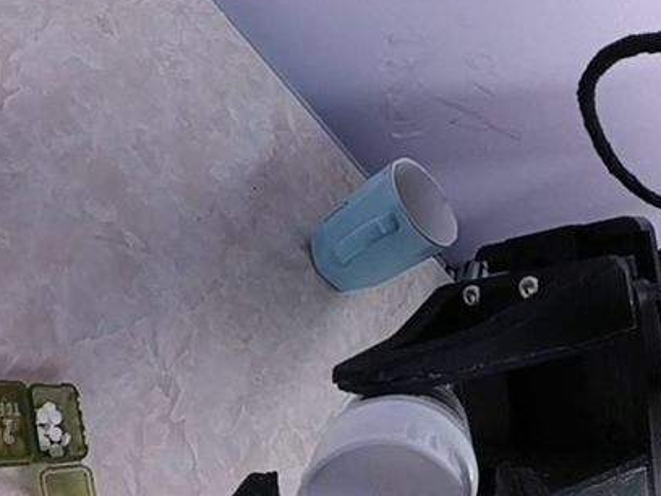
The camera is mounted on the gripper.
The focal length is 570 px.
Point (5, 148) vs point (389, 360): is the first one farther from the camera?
yes
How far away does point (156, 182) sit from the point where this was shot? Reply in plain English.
I'd estimate 41.7 centimeters.
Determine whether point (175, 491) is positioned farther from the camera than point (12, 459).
yes
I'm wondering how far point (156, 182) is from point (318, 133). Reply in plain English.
24.6 centimeters
